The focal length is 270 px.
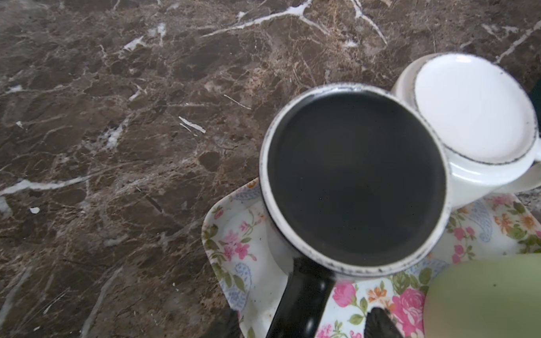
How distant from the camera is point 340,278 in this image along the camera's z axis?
93 millimetres

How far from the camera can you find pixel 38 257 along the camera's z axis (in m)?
0.194

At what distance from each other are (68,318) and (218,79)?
19.2 centimetres

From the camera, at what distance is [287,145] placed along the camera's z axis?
11.0 centimetres

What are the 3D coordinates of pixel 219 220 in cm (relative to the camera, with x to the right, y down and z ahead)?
(-3.4, 3.4, 18.9)

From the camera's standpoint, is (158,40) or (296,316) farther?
(158,40)

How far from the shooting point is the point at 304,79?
0.246m

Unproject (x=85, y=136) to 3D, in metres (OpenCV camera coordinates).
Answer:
(-0.143, -0.023, 0.228)

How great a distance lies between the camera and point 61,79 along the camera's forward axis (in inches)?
9.80

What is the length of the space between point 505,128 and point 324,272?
0.122 metres

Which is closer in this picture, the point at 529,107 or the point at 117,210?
the point at 529,107

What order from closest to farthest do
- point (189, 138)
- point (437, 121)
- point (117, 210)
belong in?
point (437, 121) < point (117, 210) < point (189, 138)

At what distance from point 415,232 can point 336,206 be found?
0.031 meters

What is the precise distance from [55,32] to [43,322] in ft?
0.755

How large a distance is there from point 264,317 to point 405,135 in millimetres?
135

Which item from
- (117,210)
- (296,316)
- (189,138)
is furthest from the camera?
(189,138)

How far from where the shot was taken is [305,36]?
266 millimetres

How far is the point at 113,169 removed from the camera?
217 millimetres

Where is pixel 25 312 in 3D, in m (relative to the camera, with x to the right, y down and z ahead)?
(-0.149, 0.083, 0.182)

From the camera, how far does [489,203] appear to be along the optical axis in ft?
0.633

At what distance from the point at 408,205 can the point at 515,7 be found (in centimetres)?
35.5

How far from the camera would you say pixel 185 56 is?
0.258 metres

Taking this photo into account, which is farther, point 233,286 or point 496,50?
point 496,50
